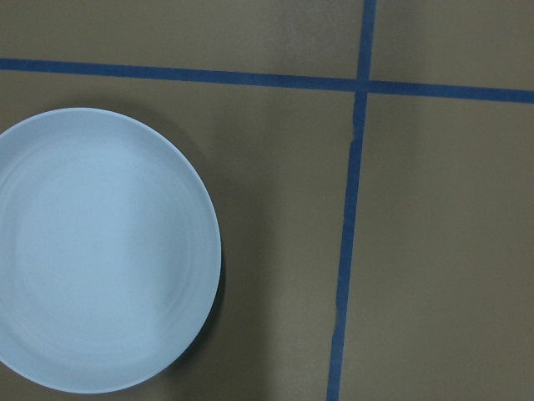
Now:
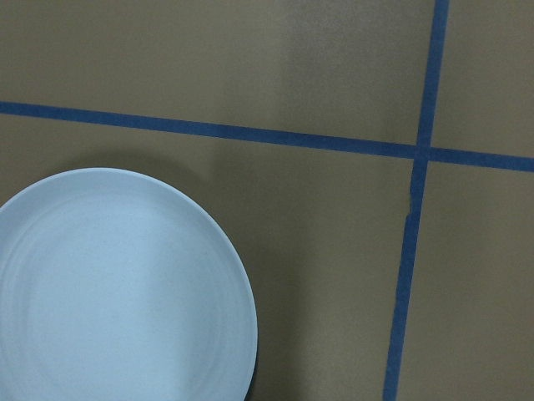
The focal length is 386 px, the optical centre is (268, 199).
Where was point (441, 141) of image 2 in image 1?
[378, 74]
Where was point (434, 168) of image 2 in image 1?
[372, 99]
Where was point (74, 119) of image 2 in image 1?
[49, 71]
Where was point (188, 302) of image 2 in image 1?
[160, 229]
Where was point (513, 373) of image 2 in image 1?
[448, 276]
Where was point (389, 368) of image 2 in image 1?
[341, 278]
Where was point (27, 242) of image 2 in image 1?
[11, 183]
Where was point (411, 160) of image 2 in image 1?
[353, 93]
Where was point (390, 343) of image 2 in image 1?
[340, 256]
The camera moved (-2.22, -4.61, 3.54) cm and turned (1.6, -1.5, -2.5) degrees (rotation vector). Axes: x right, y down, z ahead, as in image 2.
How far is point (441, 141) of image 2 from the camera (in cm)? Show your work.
Match in image 1: (378, 74)
Lens distortion: small
Corrected for the turn = (378, 74) rotated by (-1.6, 1.5, 2.5) degrees = (393, 90)
Disparity in y = 90 − 141 = -51 px
Pixels from centre = 90 − 199 = -109 px
Depth = (focal length × move down − pixels from centre × move ahead) / disparity = (386 × (-4.61) − (-109) × 3.54) / (-51) = (-1779.46 − (-385.86)) / (-51) = -1393.6 / (-51) = 27.3 cm
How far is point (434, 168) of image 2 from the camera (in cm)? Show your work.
Match in image 1: (372, 99)
Lens distortion: small
Corrected for the turn = (372, 99) rotated by (-1.6, 1.5, 2.5) degrees = (386, 115)
Disparity in y = 115 − 168 = -53 px
Pixels from centre = 115 − 199 = -84 px
Depth = (focal length × move down − pixels from centre × move ahead) / disparity = (386 × (-4.61) − (-84) × 3.54) / (-53) = (-1779.46 − (-297.36)) / (-53) = -1482.1 / (-53) = 28.0 cm
